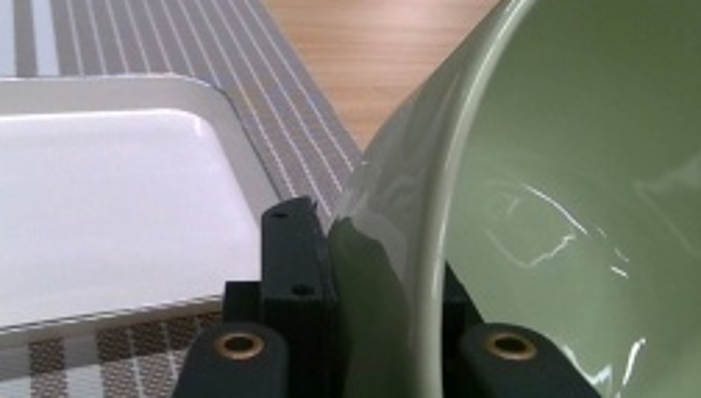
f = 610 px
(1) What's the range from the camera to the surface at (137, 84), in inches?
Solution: 11.9
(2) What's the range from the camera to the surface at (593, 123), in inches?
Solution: 4.7
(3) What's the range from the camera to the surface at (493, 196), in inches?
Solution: 5.0
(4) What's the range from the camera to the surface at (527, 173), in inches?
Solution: 5.0
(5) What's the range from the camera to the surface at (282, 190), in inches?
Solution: 11.6
